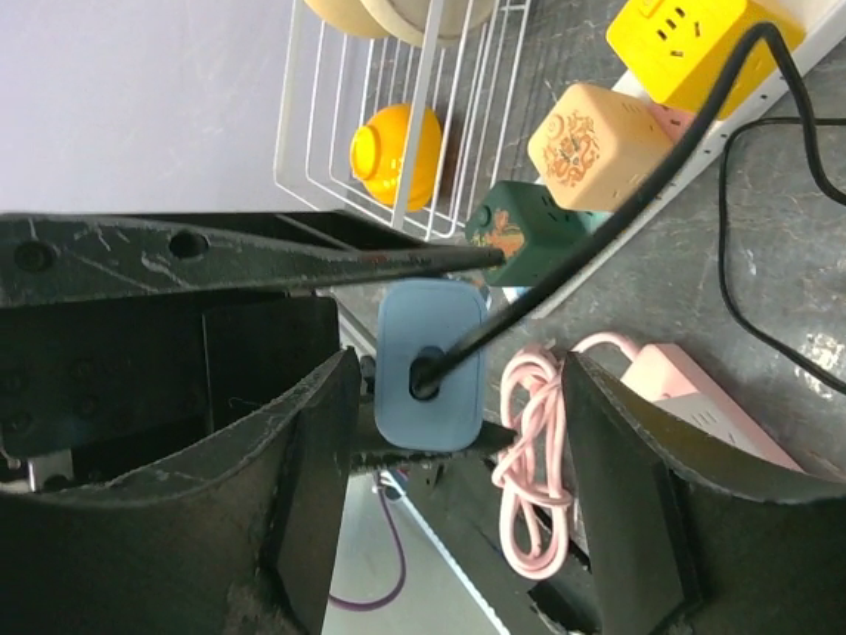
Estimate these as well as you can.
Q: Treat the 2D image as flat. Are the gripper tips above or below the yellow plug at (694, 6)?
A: below
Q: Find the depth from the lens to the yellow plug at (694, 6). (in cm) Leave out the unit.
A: 26.9
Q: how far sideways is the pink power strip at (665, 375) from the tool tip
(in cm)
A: right 12.2
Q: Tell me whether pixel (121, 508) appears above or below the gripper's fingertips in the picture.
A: below
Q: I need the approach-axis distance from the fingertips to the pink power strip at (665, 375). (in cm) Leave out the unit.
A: 10.3
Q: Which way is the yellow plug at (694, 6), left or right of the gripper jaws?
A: right
